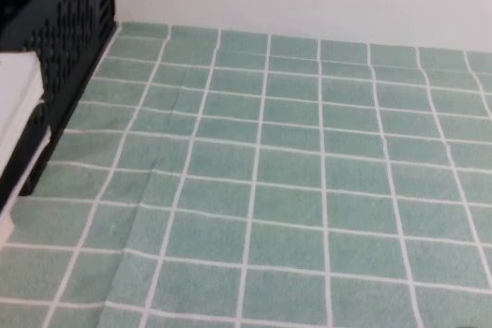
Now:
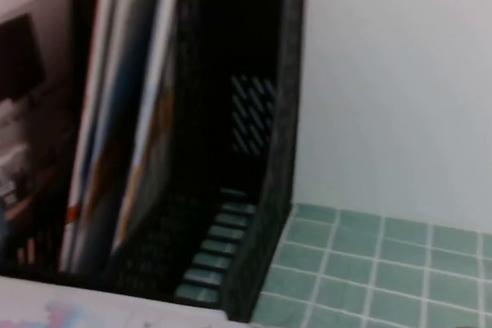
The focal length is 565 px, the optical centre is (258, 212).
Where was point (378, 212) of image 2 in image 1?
[212, 27]
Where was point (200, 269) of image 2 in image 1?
hidden
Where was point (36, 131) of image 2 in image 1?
out of view
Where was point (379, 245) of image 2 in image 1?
[214, 54]
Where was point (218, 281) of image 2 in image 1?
hidden
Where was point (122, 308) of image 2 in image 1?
out of view
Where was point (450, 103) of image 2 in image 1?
out of view
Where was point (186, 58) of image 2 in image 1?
out of view
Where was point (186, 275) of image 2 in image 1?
out of view
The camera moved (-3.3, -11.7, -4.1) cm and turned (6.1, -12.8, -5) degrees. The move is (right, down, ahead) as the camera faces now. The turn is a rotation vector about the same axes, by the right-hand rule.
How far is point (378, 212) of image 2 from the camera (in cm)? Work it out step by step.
Match in image 1: (212, 27)
Lens distortion: small
Corrected for the turn = (212, 27) rotated by (-6.1, 12.8, 5) degrees = (352, 93)
Disparity in y = 93 - 212 = -119 px
Pixels from centre = 93 - 212 = -119 px
Depth = (focal length * move down - pixels from centre * move ahead) / disparity = (565 * (-11.7) - (-119) * (-4.1)) / (-119) = (-6610.5 - 487.9) / (-119) = -7098.4 / (-119) = 59.7 cm
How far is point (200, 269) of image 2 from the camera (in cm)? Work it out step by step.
Match in image 1: hidden, so can't triangulate
Depth by eye ~ 53.9 cm
